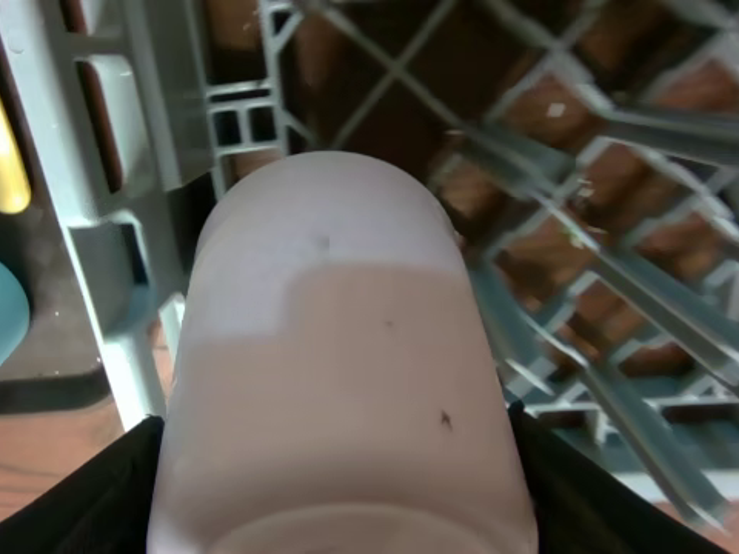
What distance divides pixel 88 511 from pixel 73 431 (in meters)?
0.24

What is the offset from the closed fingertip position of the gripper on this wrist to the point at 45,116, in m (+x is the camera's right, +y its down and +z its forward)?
(-0.061, -0.069, 0.006)

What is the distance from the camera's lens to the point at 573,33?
170 mm

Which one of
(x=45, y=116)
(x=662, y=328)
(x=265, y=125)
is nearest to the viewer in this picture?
(x=45, y=116)

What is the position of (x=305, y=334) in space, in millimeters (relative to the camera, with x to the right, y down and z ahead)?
(-10, 9, 77)

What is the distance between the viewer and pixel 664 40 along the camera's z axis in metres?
0.19

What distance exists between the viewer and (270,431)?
2.64 inches

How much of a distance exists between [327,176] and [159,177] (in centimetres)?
6.8

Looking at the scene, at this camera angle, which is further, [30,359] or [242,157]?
[30,359]

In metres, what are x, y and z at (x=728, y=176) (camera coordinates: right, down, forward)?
(0.128, -0.036, 0.189)

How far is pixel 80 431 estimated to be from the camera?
0.26m

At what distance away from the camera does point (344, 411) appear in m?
0.07

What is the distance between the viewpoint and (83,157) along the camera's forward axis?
10.8 centimetres

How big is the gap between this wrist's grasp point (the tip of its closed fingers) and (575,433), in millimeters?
191

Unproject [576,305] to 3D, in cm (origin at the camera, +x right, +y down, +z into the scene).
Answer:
(9.1, 1.3, 23.1)

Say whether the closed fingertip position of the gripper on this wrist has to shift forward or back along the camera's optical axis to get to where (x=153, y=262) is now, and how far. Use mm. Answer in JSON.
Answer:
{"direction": "forward", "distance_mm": 45}

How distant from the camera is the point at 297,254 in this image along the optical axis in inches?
3.46

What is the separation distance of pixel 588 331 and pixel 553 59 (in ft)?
0.40

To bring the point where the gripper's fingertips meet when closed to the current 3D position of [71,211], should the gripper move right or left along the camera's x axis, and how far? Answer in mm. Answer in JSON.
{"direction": "left", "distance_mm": 60}

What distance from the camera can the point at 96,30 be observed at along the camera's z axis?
0.12 m

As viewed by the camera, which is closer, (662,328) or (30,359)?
(662,328)

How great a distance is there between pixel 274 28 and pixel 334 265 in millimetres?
126

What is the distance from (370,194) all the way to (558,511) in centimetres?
6.5

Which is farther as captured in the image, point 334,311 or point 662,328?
point 662,328

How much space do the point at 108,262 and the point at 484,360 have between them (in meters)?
0.10

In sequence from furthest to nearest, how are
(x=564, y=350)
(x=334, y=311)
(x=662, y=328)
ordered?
(x=564, y=350), (x=662, y=328), (x=334, y=311)

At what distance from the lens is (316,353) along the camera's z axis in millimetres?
75
